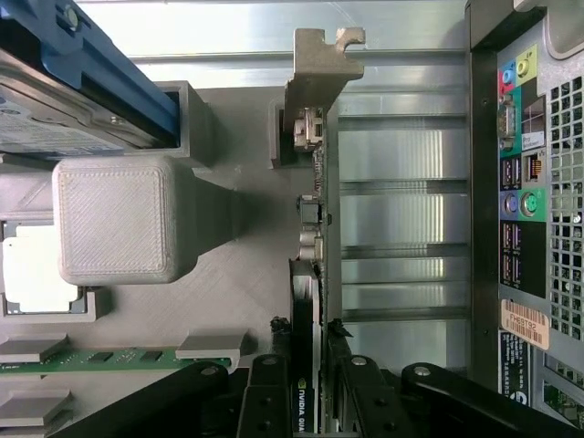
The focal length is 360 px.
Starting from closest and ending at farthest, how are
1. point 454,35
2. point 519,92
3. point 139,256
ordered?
point 139,256, point 519,92, point 454,35

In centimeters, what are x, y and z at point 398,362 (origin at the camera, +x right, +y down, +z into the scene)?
(6.8, 8.9, 22.8)

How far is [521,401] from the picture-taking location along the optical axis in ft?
0.689

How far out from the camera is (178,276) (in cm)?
8.2

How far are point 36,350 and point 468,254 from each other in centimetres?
25.5

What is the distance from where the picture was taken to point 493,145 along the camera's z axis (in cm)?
20.4

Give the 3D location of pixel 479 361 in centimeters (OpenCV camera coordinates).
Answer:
(11.2, 8.2, 21.1)

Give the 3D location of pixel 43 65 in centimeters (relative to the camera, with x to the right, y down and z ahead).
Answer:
(-6.1, -3.9, 8.7)

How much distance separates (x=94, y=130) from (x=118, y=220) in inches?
3.41

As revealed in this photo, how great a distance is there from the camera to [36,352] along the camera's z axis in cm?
19.6

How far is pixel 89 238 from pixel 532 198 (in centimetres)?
19.4

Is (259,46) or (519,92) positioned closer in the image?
(519,92)

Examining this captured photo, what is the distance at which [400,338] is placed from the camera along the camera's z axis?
227 mm

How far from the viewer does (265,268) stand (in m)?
0.220

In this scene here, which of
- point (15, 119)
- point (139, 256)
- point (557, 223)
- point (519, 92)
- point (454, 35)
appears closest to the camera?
point (139, 256)

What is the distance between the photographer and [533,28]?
174mm

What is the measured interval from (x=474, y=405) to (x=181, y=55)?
0.756 ft

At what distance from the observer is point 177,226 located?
7.9 centimetres

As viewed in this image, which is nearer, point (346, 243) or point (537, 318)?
point (537, 318)

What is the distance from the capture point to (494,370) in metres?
0.210

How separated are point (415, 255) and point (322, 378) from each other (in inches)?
4.65

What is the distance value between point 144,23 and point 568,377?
31.4 cm

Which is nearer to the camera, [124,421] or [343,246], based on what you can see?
[124,421]
